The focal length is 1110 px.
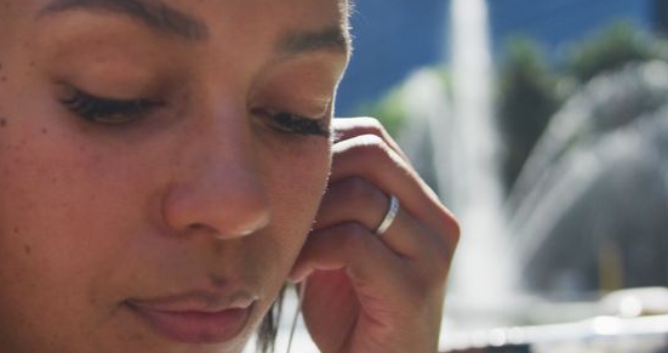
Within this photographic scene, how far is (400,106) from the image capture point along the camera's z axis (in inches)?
2046

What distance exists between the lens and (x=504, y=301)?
63.2 feet

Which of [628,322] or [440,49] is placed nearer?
[628,322]

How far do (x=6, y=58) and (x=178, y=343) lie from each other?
14.8 inches

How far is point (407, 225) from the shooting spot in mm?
1805

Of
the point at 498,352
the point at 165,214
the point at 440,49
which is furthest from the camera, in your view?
the point at 440,49

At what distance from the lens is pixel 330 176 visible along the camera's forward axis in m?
1.76

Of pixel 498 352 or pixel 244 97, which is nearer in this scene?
pixel 244 97

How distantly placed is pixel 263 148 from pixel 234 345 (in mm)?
236

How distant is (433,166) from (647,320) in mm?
35892

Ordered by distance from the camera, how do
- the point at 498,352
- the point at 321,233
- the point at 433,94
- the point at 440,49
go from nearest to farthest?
the point at 321,233 < the point at 498,352 < the point at 433,94 < the point at 440,49

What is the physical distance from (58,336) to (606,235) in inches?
1661

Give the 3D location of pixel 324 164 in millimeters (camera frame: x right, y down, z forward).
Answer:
(-13, -16, 1450)

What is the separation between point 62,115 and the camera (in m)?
1.20

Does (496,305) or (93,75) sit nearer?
(93,75)

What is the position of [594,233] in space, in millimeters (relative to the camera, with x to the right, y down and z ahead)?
(10014, 2201, 43415)

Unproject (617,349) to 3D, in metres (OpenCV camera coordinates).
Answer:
(0.66, 0.41, 2.65)

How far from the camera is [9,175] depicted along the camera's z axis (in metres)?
1.21

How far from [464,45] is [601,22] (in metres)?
28.7

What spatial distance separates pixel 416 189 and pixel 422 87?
52.8 meters

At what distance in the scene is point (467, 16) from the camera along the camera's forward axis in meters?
45.7

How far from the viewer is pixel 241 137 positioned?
126 cm

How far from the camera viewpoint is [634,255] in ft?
135
